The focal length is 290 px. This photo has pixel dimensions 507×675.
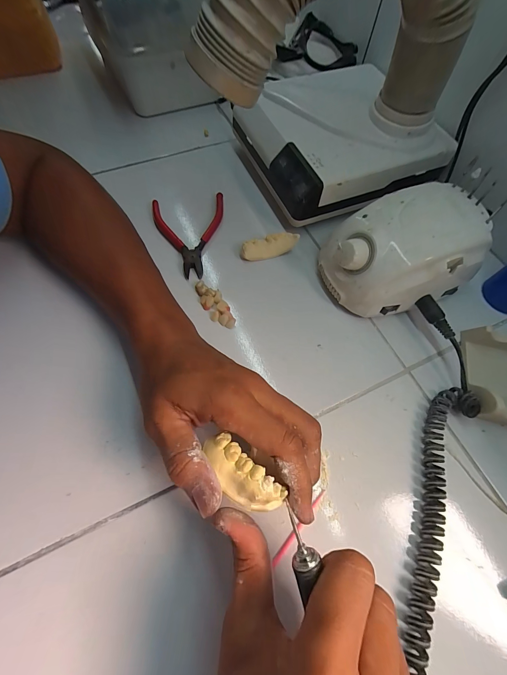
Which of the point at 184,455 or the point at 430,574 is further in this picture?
the point at 430,574

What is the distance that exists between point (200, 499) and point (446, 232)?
289 millimetres

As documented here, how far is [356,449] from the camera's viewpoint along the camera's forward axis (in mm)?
253

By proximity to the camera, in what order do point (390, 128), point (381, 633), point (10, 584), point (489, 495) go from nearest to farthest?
point (381, 633), point (10, 584), point (489, 495), point (390, 128)

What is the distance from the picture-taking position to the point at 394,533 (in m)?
0.226

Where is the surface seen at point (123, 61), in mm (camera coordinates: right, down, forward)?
(-162, -343, 356)

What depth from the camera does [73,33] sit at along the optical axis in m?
0.574

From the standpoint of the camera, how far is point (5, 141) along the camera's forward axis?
9.94 inches

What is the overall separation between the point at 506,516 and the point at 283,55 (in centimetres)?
55.7

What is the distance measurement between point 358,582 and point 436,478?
0.137 metres

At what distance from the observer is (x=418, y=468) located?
0.248m

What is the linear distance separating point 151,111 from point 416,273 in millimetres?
420

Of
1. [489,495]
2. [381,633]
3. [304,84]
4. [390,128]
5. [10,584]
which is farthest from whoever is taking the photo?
[304,84]

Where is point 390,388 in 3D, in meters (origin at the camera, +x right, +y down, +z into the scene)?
(0.132, 0.050, 0.277)

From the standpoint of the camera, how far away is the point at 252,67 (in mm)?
203

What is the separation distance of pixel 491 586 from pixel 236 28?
430 mm

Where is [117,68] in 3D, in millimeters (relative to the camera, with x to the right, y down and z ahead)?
(-186, -367, 390)

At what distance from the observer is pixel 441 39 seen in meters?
0.239

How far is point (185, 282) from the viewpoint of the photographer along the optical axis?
1.038 feet

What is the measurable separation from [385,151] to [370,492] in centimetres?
34.9

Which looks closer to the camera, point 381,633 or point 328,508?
point 381,633

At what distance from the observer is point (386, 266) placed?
0.259 metres

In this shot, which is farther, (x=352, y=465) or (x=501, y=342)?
(x=501, y=342)
